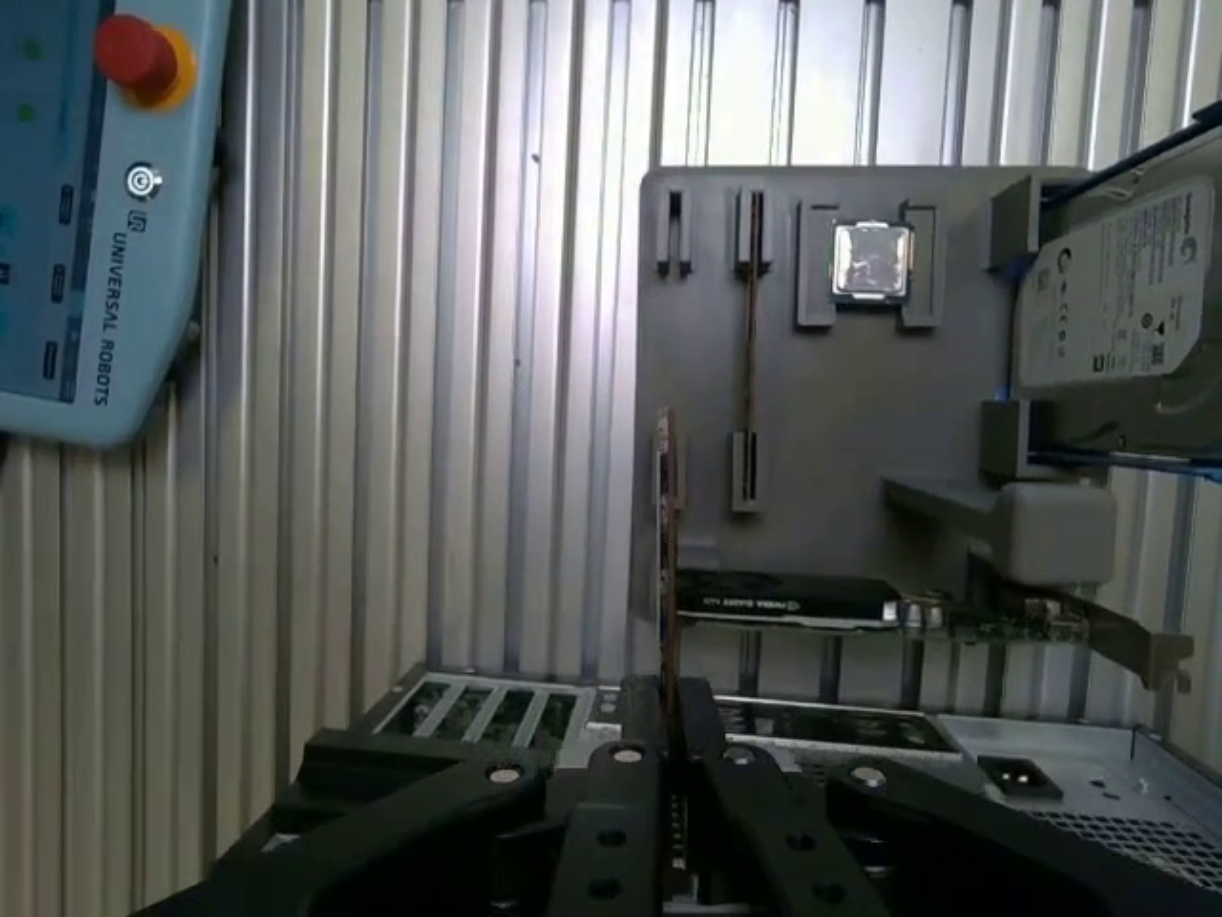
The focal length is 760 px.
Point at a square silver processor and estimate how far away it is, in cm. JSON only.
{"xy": [871, 249], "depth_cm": 33.3}
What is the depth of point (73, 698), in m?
0.399
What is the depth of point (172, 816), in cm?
39.5
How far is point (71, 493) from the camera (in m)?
0.393
